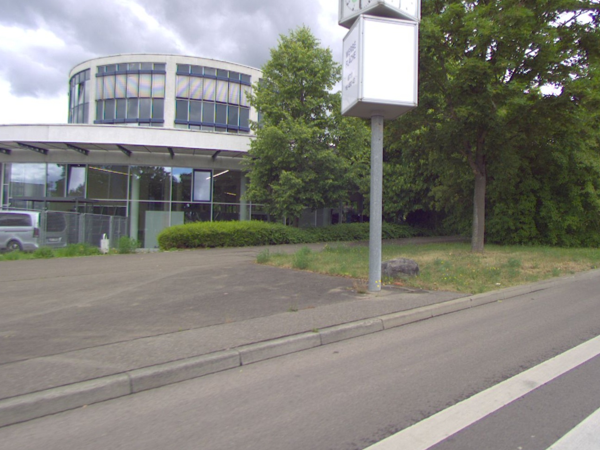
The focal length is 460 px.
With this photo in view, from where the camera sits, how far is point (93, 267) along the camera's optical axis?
1058 centimetres

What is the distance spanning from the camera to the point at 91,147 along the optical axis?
22.9 meters

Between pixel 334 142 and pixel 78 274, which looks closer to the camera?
pixel 78 274

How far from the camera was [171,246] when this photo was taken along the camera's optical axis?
15.3 m

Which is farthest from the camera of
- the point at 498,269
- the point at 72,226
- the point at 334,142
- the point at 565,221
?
the point at 334,142

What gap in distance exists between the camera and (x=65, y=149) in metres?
23.4

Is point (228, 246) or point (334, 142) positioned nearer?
point (228, 246)

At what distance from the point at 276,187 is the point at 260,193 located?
4.63 feet

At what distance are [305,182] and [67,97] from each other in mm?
29836

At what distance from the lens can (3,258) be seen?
39.8ft

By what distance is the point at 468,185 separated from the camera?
17.3 metres

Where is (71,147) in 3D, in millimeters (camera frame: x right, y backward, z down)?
(-10812, -21837, -3533)

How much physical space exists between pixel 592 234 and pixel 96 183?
106 feet

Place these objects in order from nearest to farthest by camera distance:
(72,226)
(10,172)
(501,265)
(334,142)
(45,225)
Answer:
(501,265) < (45,225) < (72,226) < (334,142) < (10,172)

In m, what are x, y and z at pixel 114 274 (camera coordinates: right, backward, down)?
(-3.67, -9.26, 0.95)

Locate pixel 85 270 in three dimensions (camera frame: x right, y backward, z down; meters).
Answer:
(-4.61, -10.05, 0.93)

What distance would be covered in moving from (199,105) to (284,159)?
17513 mm

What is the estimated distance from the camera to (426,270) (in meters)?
8.98

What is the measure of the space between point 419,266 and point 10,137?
23.2 metres

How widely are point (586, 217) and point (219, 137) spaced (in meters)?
17.3

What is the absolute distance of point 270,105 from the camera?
62.6 ft

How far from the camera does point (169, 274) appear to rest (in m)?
9.31

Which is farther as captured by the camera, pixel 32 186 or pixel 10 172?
pixel 32 186
